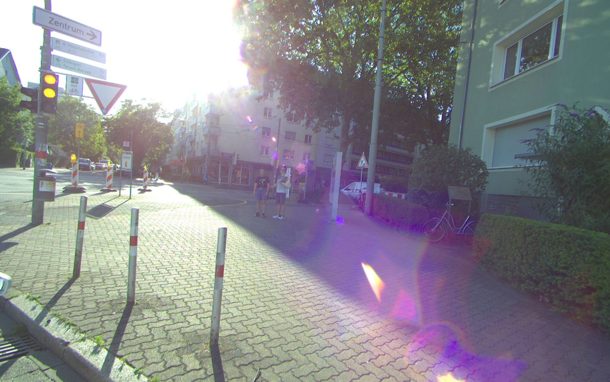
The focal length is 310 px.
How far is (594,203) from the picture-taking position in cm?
477

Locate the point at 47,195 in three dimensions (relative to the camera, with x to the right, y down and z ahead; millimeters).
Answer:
(-5337, -75, 6472)

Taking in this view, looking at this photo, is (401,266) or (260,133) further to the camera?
(260,133)

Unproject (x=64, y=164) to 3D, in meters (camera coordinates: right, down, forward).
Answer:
(-43.12, -6.06, 55.85)

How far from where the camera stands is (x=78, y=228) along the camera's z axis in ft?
21.9

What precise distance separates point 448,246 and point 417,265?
2.77 meters

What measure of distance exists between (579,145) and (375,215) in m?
8.99

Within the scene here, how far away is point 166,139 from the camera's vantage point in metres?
40.4

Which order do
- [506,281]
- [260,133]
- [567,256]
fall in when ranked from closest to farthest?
[567,256] → [506,281] → [260,133]

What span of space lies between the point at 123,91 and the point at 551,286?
872 cm

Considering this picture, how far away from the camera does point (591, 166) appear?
466 centimetres

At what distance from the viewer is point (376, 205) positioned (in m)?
13.1

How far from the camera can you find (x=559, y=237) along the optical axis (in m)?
4.00

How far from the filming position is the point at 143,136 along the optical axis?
39.6 meters

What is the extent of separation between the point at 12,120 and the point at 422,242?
47342 mm

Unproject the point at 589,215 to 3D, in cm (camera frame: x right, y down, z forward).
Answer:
(429, 23, 475)

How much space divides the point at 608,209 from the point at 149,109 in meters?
45.3

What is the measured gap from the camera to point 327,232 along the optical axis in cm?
881

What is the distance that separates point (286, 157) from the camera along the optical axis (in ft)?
171

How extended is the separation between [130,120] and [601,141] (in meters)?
47.7

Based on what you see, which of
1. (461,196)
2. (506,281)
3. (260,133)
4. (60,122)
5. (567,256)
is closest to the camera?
(567,256)

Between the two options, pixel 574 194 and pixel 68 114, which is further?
pixel 68 114

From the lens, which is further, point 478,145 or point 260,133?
point 260,133
